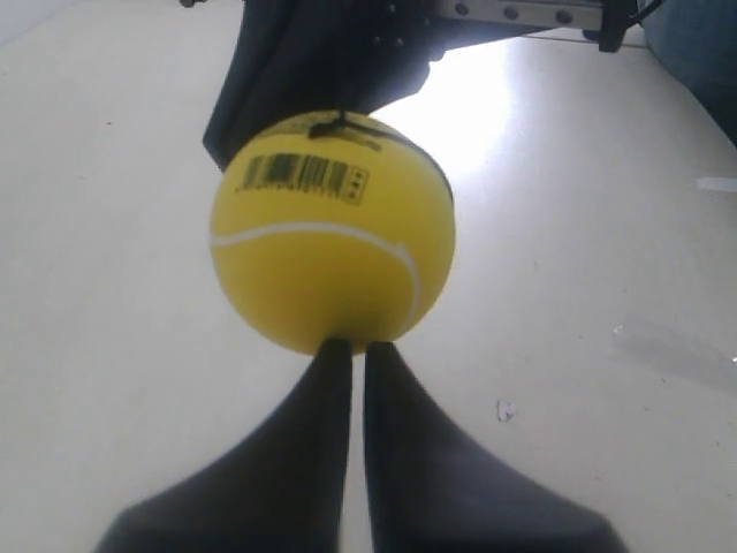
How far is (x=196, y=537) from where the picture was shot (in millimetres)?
50

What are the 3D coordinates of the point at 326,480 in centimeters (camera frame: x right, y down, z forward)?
(-0.5, 2.6, 6.6)

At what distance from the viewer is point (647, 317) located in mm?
326

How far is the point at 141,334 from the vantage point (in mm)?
299

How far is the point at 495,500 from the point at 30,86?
0.58 metres

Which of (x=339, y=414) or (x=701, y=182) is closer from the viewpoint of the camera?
(x=339, y=414)

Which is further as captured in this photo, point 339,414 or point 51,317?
point 51,317

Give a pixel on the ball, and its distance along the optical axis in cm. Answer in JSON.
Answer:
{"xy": [333, 229], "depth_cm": 12.1}

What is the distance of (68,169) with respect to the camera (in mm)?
414

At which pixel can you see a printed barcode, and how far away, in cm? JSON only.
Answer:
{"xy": [303, 175], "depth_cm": 12.3}

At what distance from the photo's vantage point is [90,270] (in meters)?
0.33

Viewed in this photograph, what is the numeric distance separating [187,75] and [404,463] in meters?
0.54

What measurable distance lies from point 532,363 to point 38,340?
0.836 ft

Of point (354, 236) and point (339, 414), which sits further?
point (354, 236)

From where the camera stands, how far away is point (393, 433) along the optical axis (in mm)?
79

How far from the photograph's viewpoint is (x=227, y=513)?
2.18 inches

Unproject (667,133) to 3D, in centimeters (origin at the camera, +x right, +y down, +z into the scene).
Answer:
(26.4, -10.3, 50.2)

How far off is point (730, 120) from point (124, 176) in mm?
542

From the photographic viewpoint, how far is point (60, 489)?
0.23 meters
